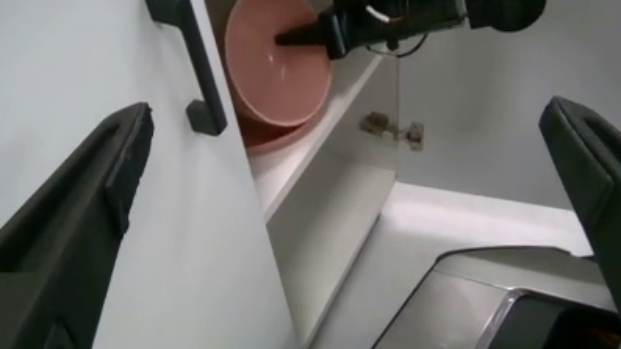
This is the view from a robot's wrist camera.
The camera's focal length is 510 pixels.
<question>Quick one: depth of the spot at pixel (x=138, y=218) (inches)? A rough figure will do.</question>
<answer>Roughly 12 inches.</answer>
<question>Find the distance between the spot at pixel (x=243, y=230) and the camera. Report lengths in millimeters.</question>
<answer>Roughly 421 millimeters.</answer>
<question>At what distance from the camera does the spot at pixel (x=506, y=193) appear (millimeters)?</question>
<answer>Roughly 812 millimeters.</answer>
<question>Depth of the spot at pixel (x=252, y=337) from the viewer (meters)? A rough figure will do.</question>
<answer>Roughly 0.49 meters.</answer>
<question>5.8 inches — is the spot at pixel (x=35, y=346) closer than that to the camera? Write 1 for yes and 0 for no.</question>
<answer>1</answer>
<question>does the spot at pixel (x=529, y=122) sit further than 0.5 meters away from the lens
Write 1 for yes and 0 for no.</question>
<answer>1</answer>
